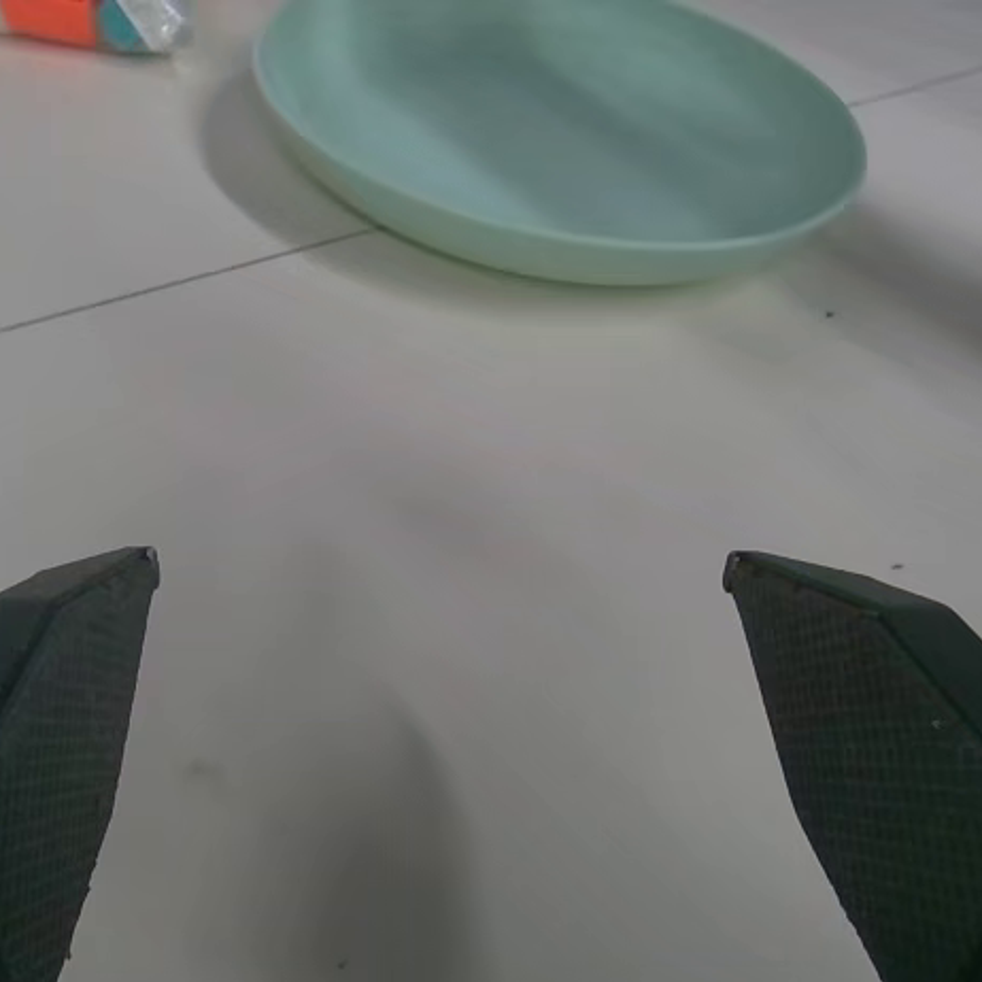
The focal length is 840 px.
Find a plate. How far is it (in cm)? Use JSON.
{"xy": [557, 126], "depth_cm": 29.1}
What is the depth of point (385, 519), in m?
0.171
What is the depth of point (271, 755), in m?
0.135
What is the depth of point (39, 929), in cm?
6.7
